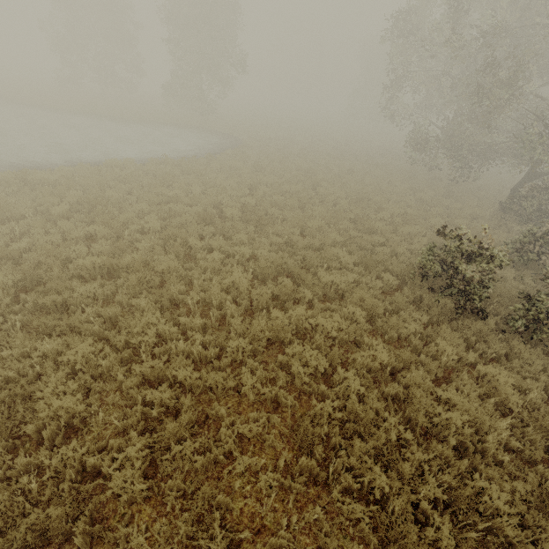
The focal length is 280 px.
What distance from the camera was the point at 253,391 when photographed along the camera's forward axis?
17.3 feet

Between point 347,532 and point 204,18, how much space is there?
34.2m

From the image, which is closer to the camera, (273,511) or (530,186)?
(273,511)

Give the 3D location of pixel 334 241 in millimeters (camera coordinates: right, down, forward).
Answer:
(2297, -1249, 10780)

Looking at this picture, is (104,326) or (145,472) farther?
(104,326)

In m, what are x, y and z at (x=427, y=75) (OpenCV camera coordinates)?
(11.19, -14.54, 20.45)

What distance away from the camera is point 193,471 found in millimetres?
4235

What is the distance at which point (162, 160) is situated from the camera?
1589 centimetres

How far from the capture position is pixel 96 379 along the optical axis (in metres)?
5.22

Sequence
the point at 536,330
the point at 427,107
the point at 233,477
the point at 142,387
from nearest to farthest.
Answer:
1. the point at 233,477
2. the point at 142,387
3. the point at 536,330
4. the point at 427,107

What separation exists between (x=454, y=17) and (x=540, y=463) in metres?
19.0

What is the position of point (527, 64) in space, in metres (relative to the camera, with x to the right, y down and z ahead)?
(12.01, -9.96, 13.28)

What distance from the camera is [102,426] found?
14.9 ft

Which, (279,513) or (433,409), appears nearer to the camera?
(279,513)

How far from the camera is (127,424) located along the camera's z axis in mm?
4594

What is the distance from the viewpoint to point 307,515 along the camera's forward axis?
13.1 ft

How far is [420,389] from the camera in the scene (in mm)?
5462

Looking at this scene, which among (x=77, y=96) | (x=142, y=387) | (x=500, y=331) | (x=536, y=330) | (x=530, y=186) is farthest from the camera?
(x=77, y=96)

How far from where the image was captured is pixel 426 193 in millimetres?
18084

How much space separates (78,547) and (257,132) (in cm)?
2999

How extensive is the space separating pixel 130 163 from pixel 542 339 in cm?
1769
